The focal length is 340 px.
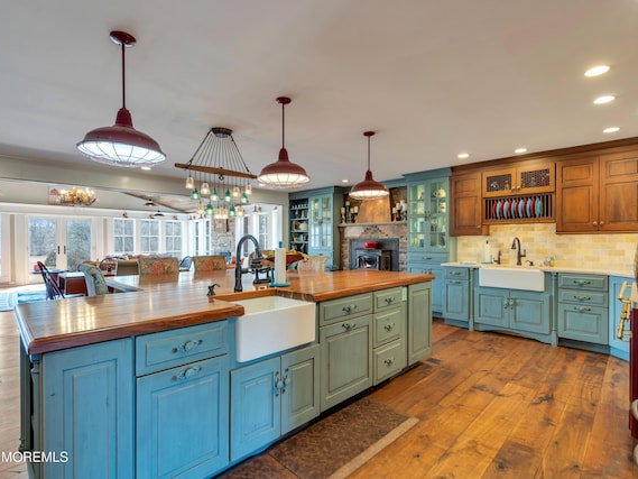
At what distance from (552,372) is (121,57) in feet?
14.3

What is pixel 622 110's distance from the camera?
9.81 feet

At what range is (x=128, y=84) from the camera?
2431mm

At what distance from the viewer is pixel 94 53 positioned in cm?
202

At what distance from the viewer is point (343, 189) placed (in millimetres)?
7410

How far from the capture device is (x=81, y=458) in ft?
4.24

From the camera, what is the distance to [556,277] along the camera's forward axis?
399cm

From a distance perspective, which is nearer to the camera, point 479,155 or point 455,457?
point 455,457

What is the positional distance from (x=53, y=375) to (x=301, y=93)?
231cm

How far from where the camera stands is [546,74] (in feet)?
7.70

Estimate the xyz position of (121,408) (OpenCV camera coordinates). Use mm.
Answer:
(-820, 703, 1386)

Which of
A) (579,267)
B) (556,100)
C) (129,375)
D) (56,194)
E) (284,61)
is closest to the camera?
(129,375)

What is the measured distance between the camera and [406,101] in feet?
9.14

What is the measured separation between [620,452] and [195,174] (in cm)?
617

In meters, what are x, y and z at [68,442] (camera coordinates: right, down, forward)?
(-0.95, 0.77, 1.26)

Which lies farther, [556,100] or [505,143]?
[505,143]

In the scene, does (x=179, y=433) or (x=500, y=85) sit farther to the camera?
(x=500, y=85)

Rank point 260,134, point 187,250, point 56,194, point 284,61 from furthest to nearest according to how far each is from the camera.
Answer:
point 187,250
point 56,194
point 260,134
point 284,61

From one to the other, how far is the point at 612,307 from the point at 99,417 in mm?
4639

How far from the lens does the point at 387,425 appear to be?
2293 mm

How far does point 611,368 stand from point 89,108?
215 inches

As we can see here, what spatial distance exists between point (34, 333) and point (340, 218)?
252 inches

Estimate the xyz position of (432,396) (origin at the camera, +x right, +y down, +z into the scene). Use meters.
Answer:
(0.92, 1.27, 2.74)
